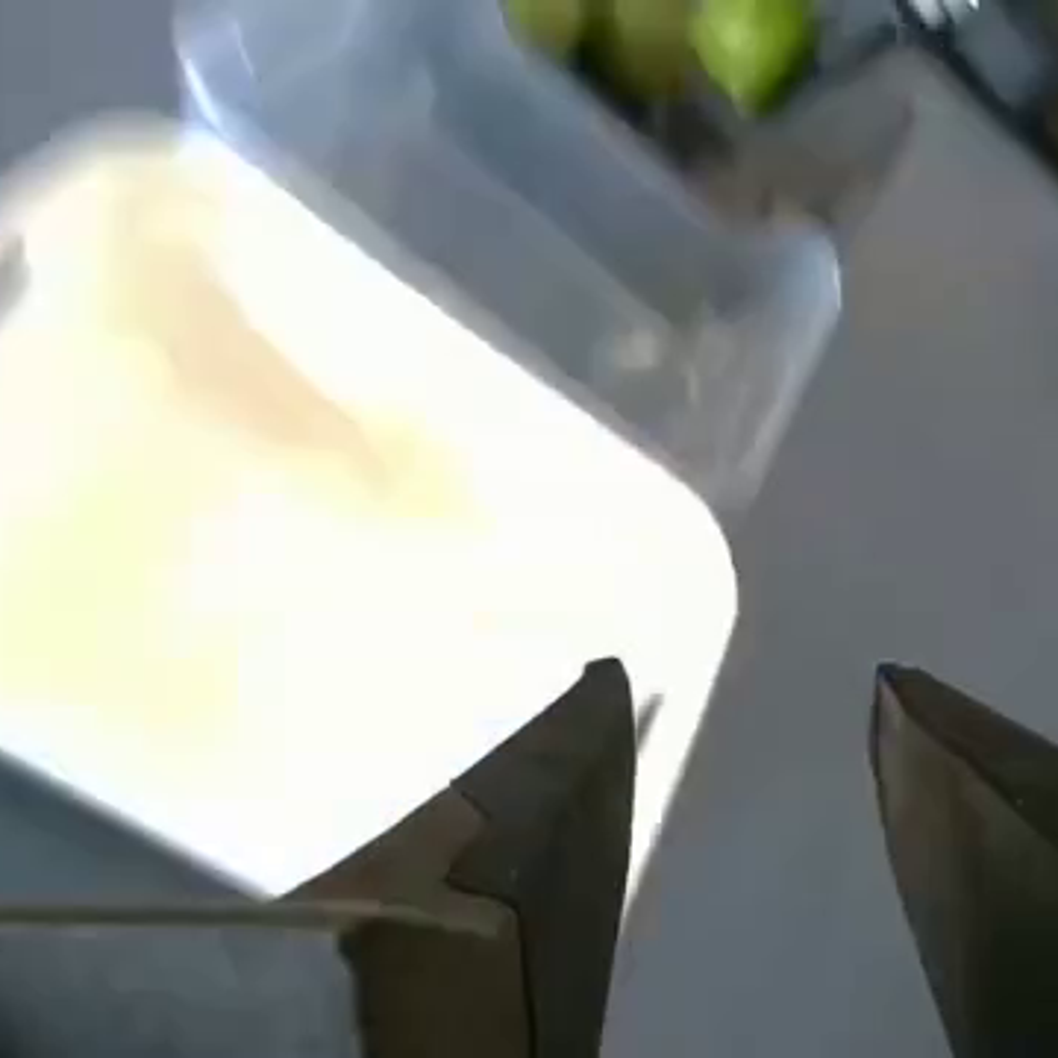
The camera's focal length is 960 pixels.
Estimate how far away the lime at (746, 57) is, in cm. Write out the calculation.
Real size ~ 3.9 cm
Opposite edges: (700, 57), (806, 57)
Size in pixels = 806 - 700 = 106 px
Distance from the camera = focal length * real size / size in pixels = 960 * 3.9 / 106 = 35.3 cm
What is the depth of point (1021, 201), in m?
0.62
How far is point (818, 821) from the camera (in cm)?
34.6
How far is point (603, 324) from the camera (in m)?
0.38
